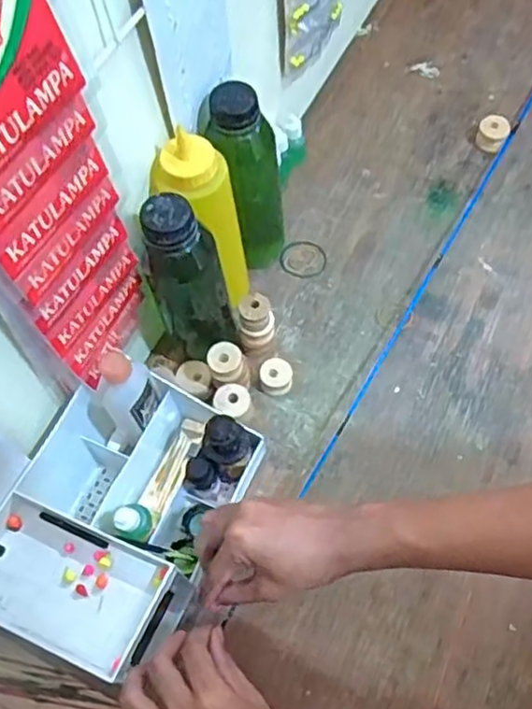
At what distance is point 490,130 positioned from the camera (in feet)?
2.55

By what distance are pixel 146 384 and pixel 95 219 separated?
0.488 ft

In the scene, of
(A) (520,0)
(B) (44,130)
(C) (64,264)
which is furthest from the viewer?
(A) (520,0)

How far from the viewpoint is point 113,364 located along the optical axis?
53.2cm

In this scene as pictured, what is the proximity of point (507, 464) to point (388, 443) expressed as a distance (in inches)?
4.37

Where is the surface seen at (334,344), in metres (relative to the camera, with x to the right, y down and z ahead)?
(0.069, -0.009, 0.679)

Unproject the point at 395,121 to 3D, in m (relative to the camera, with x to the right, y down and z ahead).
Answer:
(0.152, -0.270, 0.817)

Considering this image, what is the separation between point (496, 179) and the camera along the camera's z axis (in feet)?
2.48

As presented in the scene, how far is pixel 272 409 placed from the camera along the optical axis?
64.7 centimetres

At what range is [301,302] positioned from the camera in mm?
707

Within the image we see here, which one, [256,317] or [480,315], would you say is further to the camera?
[480,315]

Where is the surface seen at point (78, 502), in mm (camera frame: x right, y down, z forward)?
(-169, 134, 607)

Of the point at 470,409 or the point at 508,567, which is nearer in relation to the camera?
the point at 508,567

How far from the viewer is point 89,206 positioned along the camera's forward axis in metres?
0.46

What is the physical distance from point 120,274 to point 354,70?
0.47 m

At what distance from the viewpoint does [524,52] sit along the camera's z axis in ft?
2.77

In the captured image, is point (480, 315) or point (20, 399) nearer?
point (20, 399)

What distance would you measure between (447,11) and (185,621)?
788mm

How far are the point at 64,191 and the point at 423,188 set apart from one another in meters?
0.46

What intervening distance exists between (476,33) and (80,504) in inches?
28.83

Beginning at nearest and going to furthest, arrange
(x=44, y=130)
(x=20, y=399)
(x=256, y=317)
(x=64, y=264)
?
(x=44, y=130), (x=64, y=264), (x=20, y=399), (x=256, y=317)

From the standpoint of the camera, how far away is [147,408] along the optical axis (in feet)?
1.90

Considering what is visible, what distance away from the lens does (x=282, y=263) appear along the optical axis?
2.386ft
